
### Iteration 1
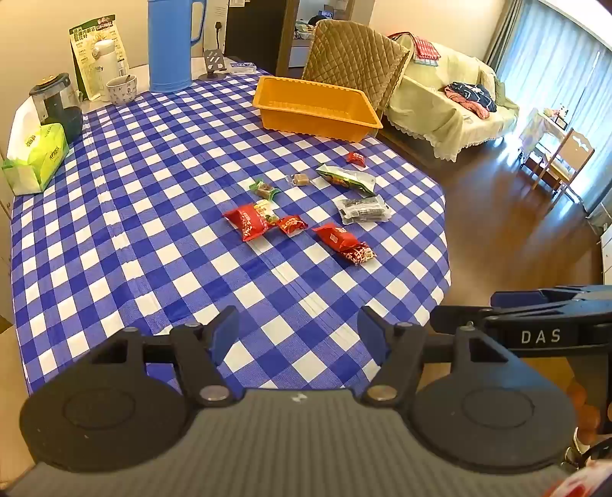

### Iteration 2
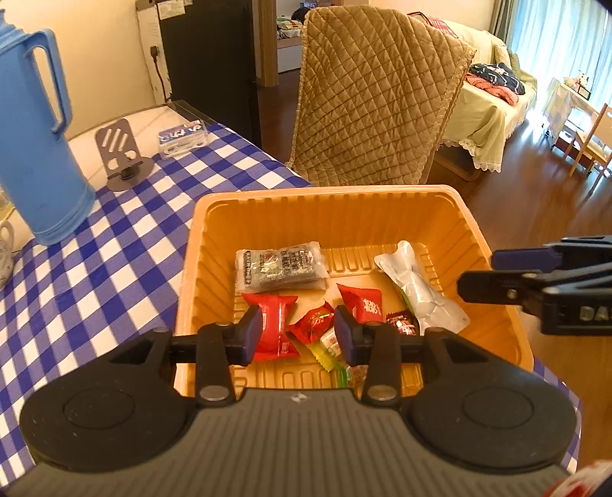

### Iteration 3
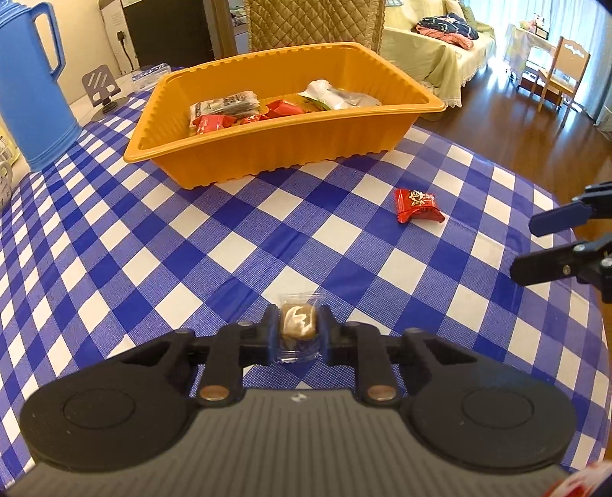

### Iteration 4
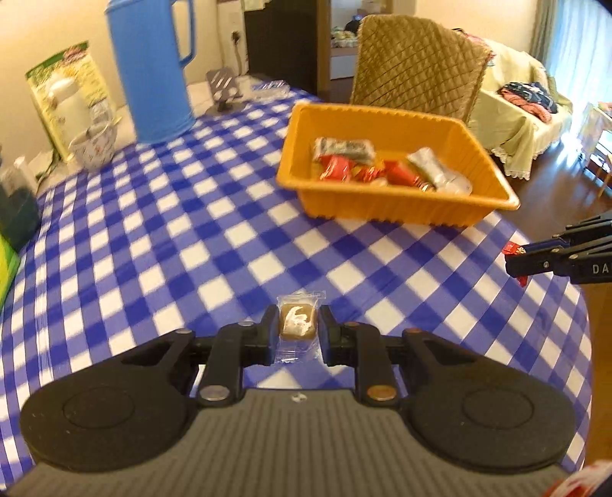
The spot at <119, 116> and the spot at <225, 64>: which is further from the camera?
The spot at <225, 64>
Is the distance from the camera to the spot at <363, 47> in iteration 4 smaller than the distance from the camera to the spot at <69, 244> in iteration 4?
No
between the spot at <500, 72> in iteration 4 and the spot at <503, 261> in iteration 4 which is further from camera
The spot at <500, 72> in iteration 4
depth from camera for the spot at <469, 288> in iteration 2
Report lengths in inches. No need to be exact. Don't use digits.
Six inches
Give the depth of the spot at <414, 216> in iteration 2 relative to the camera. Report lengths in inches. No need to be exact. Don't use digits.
Twelve inches
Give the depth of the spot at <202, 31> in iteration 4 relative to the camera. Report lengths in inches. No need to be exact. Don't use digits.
Thirty-six inches
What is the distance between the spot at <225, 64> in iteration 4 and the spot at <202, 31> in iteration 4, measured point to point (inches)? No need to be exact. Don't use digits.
Eight inches
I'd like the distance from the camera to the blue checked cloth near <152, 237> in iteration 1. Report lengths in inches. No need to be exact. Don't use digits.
Fourteen inches
